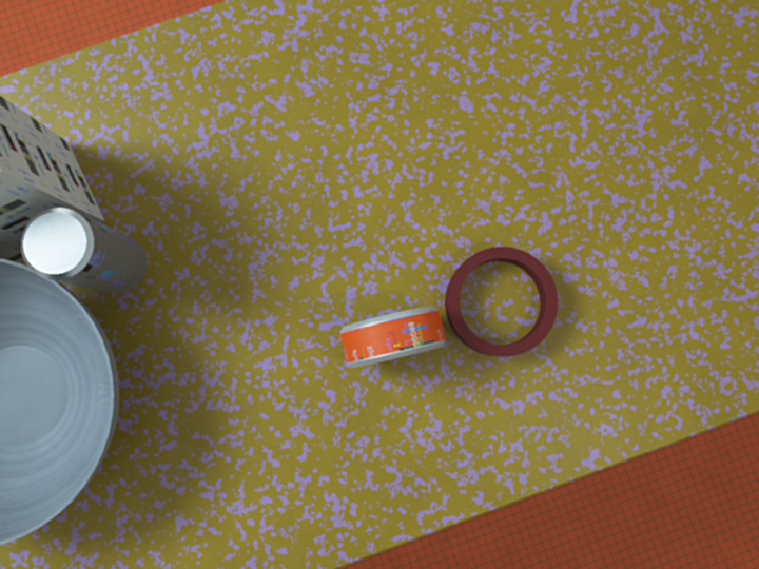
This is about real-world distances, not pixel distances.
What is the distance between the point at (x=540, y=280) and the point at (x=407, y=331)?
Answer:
approximately 0.14 metres
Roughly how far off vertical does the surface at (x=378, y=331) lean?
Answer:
approximately 75 degrees
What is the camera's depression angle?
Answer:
approximately 85 degrees
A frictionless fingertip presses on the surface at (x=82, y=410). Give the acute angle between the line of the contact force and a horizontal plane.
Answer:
approximately 57 degrees
